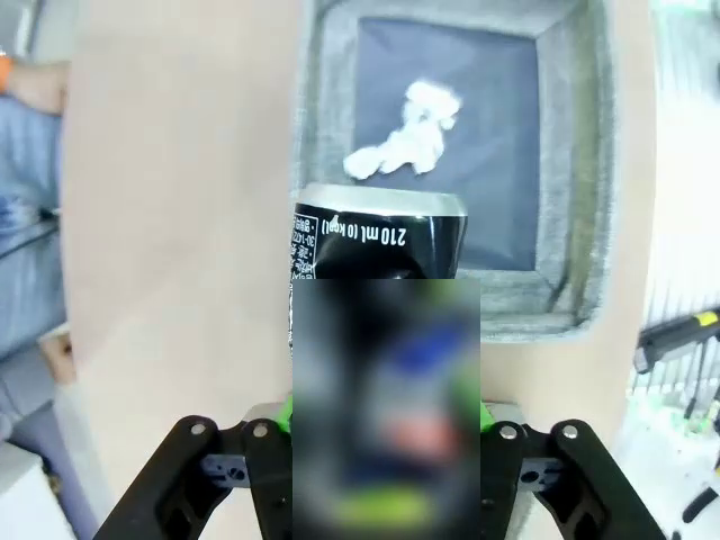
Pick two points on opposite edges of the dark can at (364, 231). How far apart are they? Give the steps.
Real span ≈ 4.8 cm
Edges: (293, 231), (465, 231)
Span in the image = 465 - 293 = 172 px
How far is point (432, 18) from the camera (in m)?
0.290
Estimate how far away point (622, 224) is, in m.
0.325
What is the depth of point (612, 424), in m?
0.362
